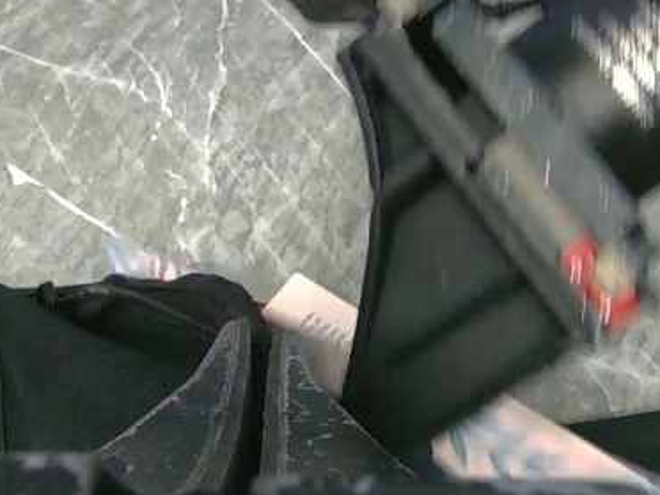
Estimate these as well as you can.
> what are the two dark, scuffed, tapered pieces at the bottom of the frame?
They look like the jaws of the gripper holding the camera.
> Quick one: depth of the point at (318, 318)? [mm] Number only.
388
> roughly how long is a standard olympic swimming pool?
50 metres
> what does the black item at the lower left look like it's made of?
It looks like black woven or mesh fabric.
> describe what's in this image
A wrist-camera view of dark gripper jaws over a grey marble-patterned surface, with black fabric items that look like bags or pouches, a pale pink printed item partly hidden among them, and a blurry dark mechanism with a red part at the right.
